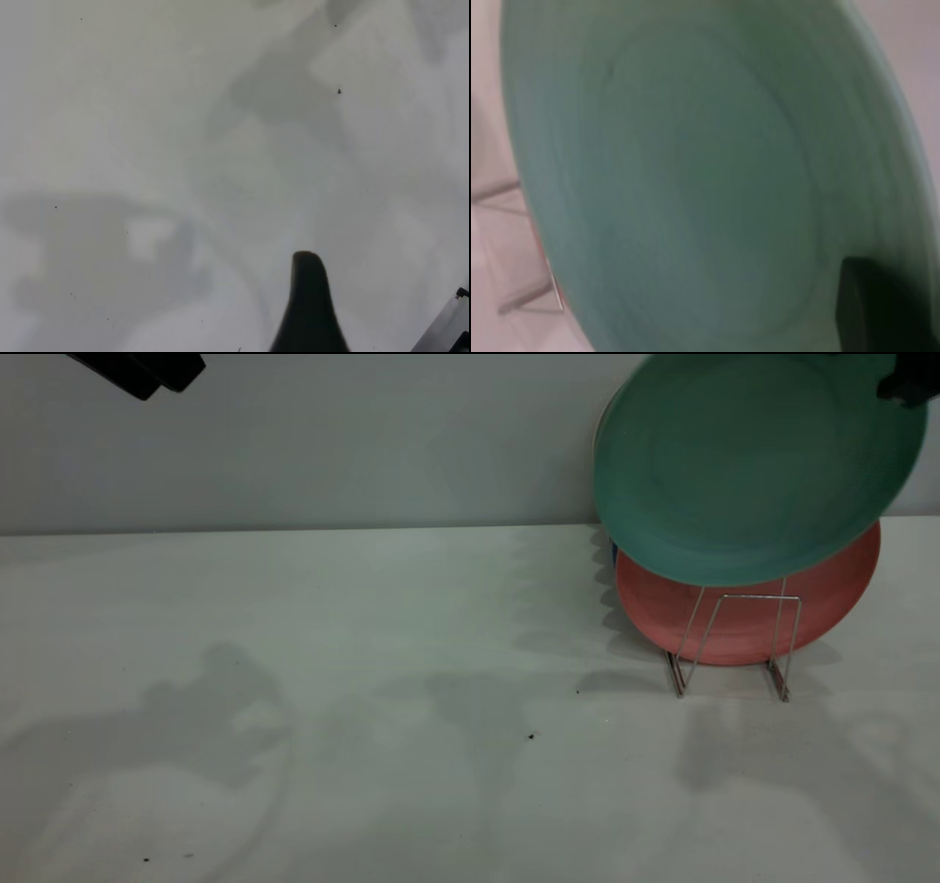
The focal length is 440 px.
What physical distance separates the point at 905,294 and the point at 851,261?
1.5 centimetres

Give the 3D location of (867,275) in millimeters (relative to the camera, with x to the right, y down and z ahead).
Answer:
(41, 24, 112)

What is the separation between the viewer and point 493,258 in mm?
334

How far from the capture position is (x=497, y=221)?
0.338 meters

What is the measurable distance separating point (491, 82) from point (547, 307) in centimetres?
18.1

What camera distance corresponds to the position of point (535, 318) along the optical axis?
0.352 metres

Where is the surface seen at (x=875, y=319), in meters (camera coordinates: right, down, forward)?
(0.036, 0.029, 0.093)

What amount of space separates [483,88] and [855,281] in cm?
32.1

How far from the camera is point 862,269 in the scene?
0.115 m

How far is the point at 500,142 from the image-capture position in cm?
34.4

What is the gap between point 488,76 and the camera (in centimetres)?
34.4

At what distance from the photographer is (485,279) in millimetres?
329

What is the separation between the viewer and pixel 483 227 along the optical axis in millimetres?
332

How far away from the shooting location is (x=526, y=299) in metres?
0.348

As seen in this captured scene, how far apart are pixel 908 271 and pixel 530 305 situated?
309mm

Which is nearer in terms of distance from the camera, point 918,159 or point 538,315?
point 918,159

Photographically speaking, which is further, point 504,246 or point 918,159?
point 504,246

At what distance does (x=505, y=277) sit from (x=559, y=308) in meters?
0.052

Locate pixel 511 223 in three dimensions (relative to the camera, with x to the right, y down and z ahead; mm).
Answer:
(-146, 33, 345)
